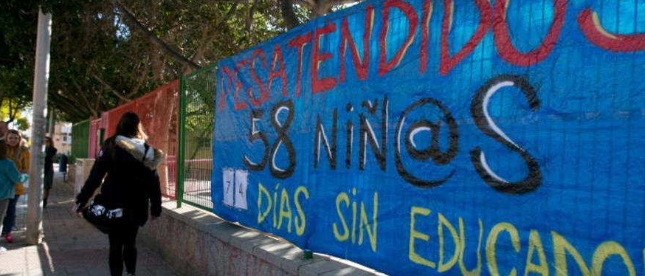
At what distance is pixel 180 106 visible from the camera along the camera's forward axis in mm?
6150

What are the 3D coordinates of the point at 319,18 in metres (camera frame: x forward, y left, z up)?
(3.50, 0.02, 0.80)

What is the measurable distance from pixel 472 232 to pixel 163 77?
15917mm

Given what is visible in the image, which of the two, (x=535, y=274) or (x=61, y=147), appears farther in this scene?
(x=61, y=147)

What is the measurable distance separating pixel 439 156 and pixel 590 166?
0.71 metres

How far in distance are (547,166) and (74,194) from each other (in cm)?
1483

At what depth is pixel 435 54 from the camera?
2540 millimetres

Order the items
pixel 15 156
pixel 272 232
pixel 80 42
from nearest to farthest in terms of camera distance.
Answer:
pixel 272 232 < pixel 15 156 < pixel 80 42

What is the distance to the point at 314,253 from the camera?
11.1ft

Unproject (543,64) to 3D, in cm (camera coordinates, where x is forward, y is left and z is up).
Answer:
(204, -86, 29)

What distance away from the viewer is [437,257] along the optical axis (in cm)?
243

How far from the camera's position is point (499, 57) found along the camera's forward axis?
7.27 ft

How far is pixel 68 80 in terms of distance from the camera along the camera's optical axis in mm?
16875

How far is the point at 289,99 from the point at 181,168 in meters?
2.81

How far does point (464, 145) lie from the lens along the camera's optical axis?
2.32m

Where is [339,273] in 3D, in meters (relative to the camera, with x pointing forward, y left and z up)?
(2.98, -0.10, -0.79)

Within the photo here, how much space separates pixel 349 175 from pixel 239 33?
425 inches

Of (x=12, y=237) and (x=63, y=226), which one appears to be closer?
(x=12, y=237)

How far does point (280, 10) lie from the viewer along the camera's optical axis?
38.7 feet

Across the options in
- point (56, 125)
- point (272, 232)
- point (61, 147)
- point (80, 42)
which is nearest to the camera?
point (272, 232)

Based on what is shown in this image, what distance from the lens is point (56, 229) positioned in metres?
8.78

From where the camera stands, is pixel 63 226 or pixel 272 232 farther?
pixel 63 226

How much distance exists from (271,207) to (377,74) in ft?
4.87
